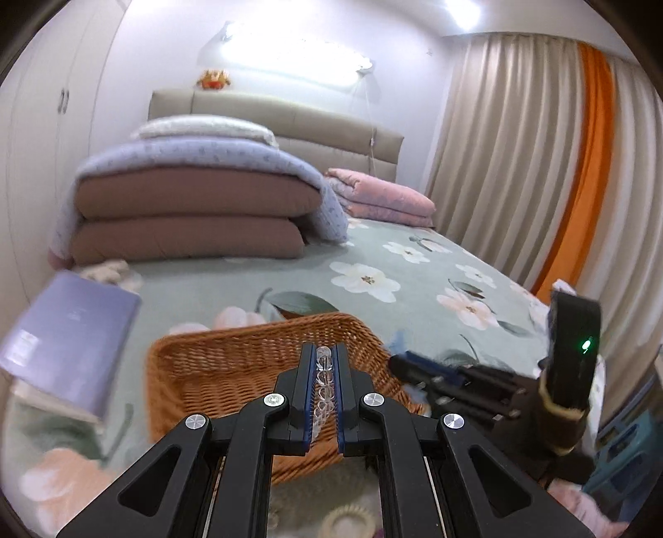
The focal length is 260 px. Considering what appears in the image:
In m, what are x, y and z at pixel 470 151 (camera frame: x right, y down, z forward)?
(1.186, -1.088, 1.664)

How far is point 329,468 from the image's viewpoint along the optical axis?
8.78 inches

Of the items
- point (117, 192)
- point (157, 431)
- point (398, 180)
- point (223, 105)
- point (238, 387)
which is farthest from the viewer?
point (398, 180)

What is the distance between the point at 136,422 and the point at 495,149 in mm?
2247

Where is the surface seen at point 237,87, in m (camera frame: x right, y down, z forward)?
(-0.601, -1.326, 1.273)

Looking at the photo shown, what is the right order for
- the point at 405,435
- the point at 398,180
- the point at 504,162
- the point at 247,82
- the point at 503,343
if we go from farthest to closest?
the point at 398,180 > the point at 504,162 > the point at 247,82 > the point at 503,343 > the point at 405,435

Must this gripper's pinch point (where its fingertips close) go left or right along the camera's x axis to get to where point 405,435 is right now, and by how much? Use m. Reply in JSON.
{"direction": "right", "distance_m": 0.022}

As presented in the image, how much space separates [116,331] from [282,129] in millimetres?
1554

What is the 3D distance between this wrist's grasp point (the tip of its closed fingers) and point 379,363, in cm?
21.5

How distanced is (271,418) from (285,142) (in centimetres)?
171.1

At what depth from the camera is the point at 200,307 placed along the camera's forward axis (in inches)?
16.22

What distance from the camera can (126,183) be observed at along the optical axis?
386 mm

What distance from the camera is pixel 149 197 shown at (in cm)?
43.0

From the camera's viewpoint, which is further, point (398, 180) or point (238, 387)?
point (398, 180)

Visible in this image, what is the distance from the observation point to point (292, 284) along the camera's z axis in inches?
21.84

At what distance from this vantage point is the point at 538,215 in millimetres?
1229

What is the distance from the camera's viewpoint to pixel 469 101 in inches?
60.25

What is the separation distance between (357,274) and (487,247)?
1498 millimetres

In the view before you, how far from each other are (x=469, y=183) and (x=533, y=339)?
1.579 m

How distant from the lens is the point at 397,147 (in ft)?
5.941

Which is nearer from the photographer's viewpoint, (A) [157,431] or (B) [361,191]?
(A) [157,431]

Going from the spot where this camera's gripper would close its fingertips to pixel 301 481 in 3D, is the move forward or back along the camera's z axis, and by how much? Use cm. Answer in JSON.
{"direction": "forward", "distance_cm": 7.4}

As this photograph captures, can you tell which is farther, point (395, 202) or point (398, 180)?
point (398, 180)

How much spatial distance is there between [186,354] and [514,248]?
1.956m

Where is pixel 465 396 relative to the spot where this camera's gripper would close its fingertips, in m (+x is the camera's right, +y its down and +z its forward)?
(0.090, 0.039, 0.007)

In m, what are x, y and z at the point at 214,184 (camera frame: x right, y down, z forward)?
(-0.250, -0.221, 0.502)

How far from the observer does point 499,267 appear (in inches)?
61.60
